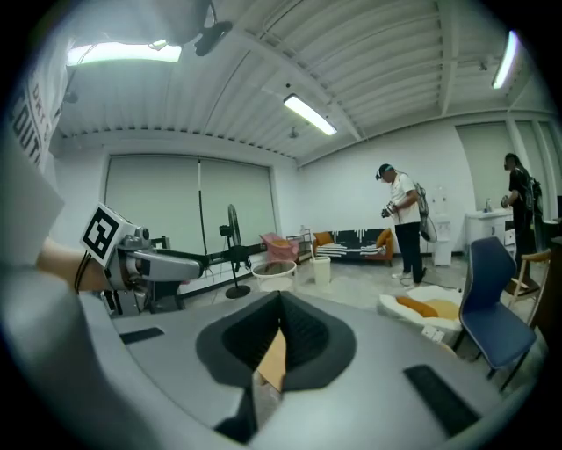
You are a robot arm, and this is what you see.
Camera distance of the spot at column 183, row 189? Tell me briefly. Roughly 2.10 m.
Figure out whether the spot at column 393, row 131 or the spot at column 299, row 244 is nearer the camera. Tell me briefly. The spot at column 393, row 131 is nearer.
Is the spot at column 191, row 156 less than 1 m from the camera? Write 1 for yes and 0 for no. 0
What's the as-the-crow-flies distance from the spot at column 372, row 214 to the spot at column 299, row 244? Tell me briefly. That's roughly 2.10 m.
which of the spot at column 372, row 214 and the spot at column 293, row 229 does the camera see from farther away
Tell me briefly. the spot at column 293, row 229
